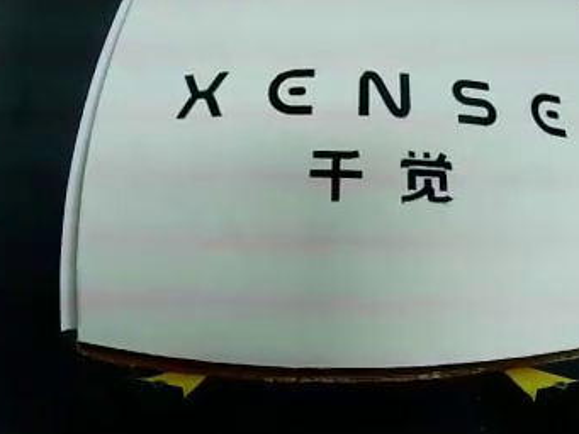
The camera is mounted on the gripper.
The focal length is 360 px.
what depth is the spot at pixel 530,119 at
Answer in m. 0.077 m
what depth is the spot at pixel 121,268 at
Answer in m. 0.084 m
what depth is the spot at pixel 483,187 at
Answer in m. 0.076 m
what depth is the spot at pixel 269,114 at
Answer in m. 0.085 m
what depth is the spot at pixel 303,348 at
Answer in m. 0.076 m
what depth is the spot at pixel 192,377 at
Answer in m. 0.087 m
